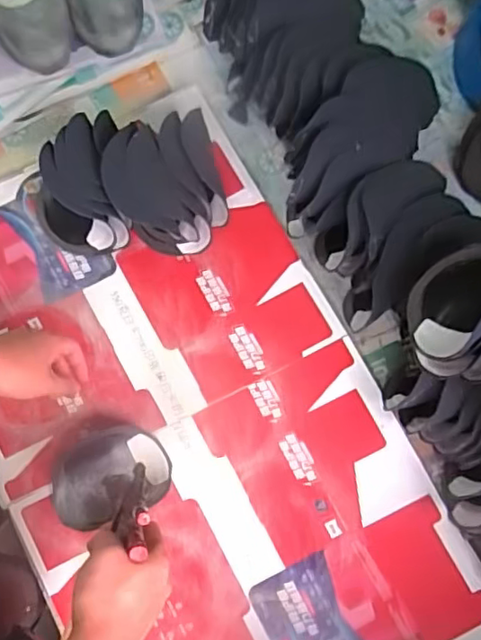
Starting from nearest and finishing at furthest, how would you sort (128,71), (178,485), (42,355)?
1. (42,355)
2. (178,485)
3. (128,71)

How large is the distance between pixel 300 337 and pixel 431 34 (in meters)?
0.51

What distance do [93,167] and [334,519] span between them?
50.4 cm

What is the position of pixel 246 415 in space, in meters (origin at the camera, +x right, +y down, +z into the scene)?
(0.003, 0.125, 0.717)

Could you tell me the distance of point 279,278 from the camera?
0.77 meters

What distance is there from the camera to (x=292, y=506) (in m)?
0.69

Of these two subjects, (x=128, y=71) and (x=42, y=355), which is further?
(x=128, y=71)

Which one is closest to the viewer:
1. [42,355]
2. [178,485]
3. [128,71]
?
[42,355]

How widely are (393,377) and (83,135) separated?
0.48 metres

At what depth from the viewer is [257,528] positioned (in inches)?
26.60

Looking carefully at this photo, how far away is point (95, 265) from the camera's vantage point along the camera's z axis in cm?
74.7

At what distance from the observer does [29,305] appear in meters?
0.72

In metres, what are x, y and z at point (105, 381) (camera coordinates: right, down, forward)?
(-0.170, 0.082, 0.696)

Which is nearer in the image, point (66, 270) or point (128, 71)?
point (66, 270)

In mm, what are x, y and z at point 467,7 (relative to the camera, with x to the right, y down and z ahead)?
(301, -417, 947)

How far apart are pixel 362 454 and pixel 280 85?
47.6cm

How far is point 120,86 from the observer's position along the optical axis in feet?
2.83

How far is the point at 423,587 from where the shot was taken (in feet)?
2.23

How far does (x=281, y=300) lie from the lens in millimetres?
767

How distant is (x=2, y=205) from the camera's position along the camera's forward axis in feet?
2.50

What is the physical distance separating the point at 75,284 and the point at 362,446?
1.343ft

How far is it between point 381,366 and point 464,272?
0.16m
